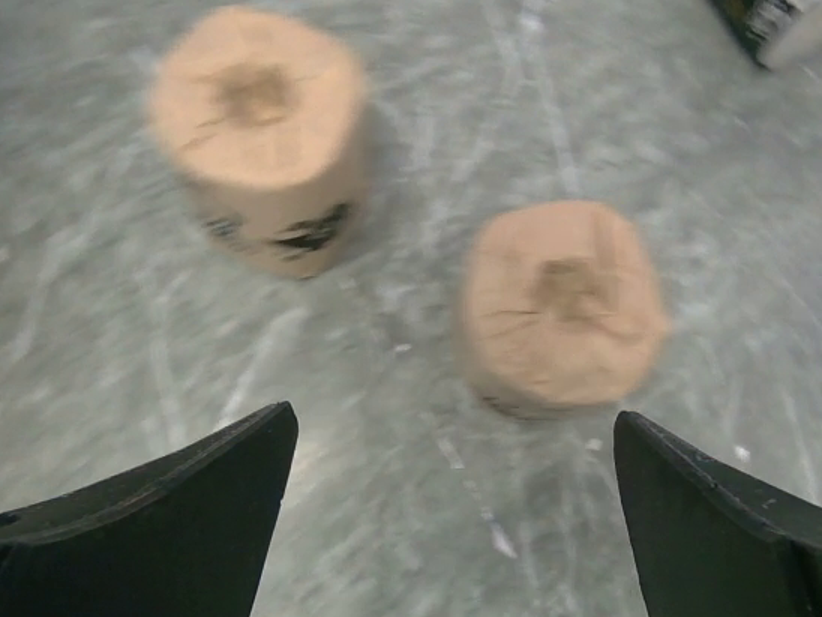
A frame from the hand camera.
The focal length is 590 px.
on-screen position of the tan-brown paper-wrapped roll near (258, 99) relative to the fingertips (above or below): above
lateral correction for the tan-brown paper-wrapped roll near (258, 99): left
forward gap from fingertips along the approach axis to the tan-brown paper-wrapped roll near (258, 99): 20.4 centimeters
